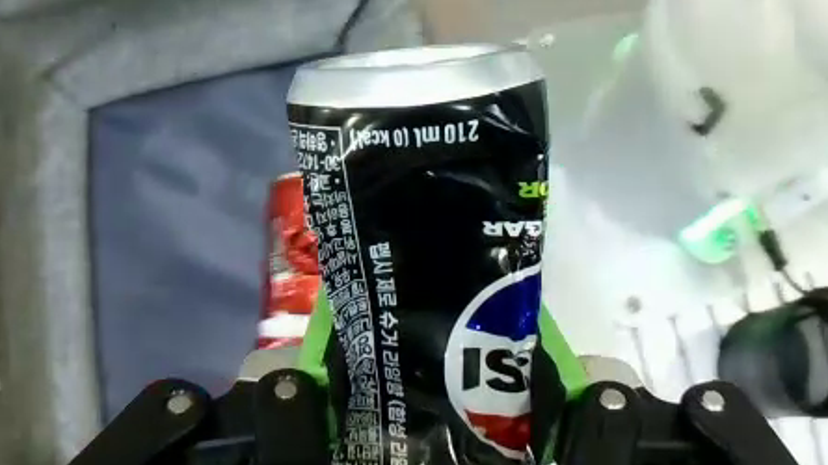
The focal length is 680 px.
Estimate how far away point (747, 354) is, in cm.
39.4
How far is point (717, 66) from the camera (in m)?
0.29
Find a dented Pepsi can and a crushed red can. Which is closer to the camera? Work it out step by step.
Dented Pepsi can: pixel (421, 142), depth ≈ 11.0 cm
Crushed red can: pixel (293, 266), depth ≈ 28.5 cm
Depths: 11.0 < 28.5
Answer: dented Pepsi can
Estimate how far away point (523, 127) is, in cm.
11.0
